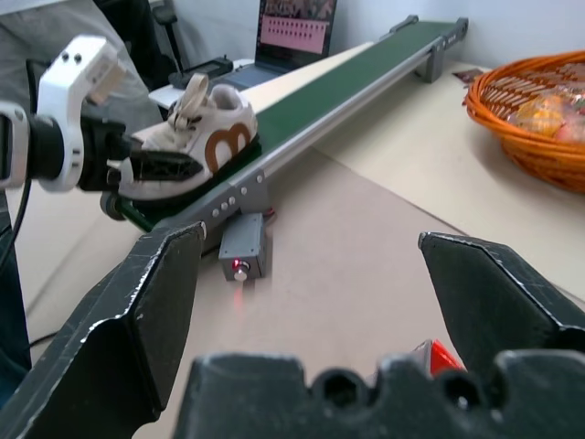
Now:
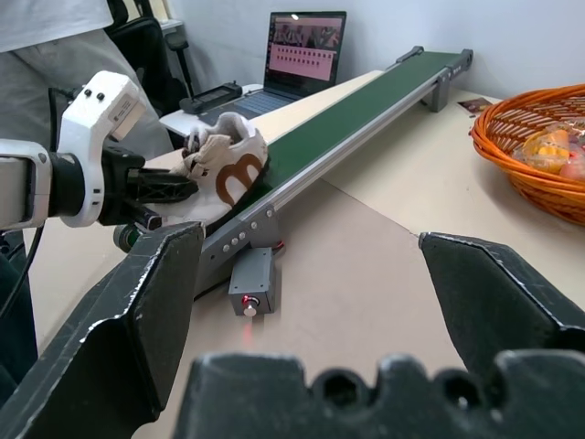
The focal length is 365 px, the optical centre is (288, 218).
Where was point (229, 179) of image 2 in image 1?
[218, 147]
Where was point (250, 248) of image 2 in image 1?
[241, 214]
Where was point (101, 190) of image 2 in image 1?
[80, 152]
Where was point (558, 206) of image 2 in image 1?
[550, 171]
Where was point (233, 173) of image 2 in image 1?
[222, 141]
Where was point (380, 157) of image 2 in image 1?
[373, 127]
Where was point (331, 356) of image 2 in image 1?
[322, 319]
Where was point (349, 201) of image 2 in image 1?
[341, 170]
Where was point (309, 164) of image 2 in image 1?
[300, 130]
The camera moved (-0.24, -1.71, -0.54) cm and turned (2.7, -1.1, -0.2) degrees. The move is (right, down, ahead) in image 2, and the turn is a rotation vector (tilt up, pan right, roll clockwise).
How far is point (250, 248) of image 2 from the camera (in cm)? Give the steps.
Match in image 1: (241, 214)
Lens distortion: small
Without the rotation = (241, 214) rotated by (-2.7, 1.1, 0.2) degrees = (248, 231)
Disparity in y = 231 - 248 = -17 px
Pixels from centre = 231 - 218 = 13 px
Depth = (focal length × move down - pixels from centre × move ahead) / disparity = (365 × (-1.71) - 13 × (-0.54)) / (-17) = (-624.15 - (-7.02)) / (-17) = -617.13 / (-17) = 36.3 cm
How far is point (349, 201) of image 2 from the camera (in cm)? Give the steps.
Match in image 1: (341, 170)
Lens distortion: small
Without the rotation = (341, 170) rotated by (-2.7, 1.1, 0.2) degrees = (348, 187)
Disparity in y = 187 - 201 = -14 px
Pixels from centre = 187 - 218 = -31 px
Depth = (focal length × move down - pixels from centre × move ahead) / disparity = (365 × (-1.71) - (-31) × (-0.54)) / (-14) = (-624.15 - 16.74) / (-14) = -640.89 / (-14) = 45.8 cm
